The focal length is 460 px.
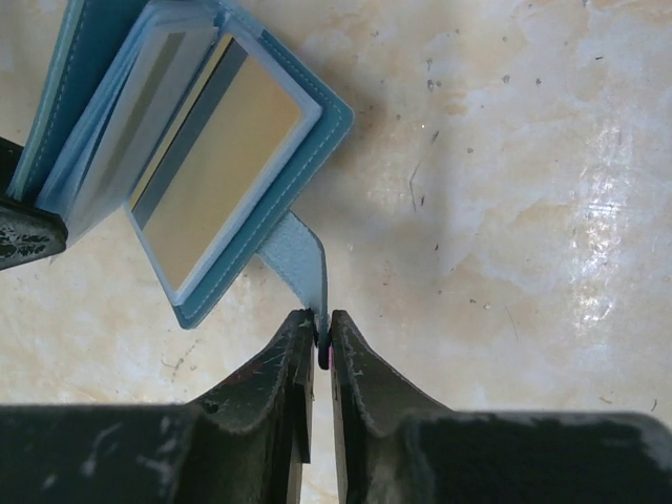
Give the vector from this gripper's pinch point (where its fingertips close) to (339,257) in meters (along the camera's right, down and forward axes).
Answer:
(0.007, -0.019, 0.039)

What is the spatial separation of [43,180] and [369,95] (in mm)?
112

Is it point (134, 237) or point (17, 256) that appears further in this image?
point (134, 237)

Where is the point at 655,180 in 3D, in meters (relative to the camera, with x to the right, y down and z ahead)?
(0.104, -0.023, 0.147)

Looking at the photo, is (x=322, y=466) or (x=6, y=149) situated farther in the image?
(x=322, y=466)

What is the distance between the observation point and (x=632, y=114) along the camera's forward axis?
144 mm

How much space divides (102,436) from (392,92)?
0.155m

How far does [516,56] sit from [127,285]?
198 millimetres

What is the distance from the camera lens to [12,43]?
8.24 inches

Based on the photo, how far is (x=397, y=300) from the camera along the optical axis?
7.26 inches

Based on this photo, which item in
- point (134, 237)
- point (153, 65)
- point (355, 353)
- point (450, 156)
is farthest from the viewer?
point (134, 237)

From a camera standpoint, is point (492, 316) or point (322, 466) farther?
point (322, 466)

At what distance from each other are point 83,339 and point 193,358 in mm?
71

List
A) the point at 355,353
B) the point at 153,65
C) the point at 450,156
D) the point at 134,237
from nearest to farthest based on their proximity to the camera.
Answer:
the point at 355,353 → the point at 153,65 → the point at 450,156 → the point at 134,237

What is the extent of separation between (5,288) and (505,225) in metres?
0.267

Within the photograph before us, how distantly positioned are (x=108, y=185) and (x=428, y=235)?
0.118 metres

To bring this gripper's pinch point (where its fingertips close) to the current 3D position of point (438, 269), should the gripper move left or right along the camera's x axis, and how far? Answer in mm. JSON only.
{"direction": "right", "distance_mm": 45}

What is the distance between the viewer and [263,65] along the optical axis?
146 millimetres

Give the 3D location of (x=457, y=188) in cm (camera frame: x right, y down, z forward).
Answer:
(4.4, -2.3, 16.6)

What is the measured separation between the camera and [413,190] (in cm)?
17.1

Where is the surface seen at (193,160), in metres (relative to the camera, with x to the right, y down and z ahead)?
(-0.051, -0.033, 0.164)

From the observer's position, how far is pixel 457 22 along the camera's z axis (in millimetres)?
152

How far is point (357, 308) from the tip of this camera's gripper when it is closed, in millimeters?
44

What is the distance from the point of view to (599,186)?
15.2cm

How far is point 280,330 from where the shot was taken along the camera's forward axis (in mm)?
120

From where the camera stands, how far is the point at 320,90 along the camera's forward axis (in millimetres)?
144

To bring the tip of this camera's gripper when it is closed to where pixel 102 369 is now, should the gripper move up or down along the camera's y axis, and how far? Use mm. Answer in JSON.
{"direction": "down", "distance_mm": 43}
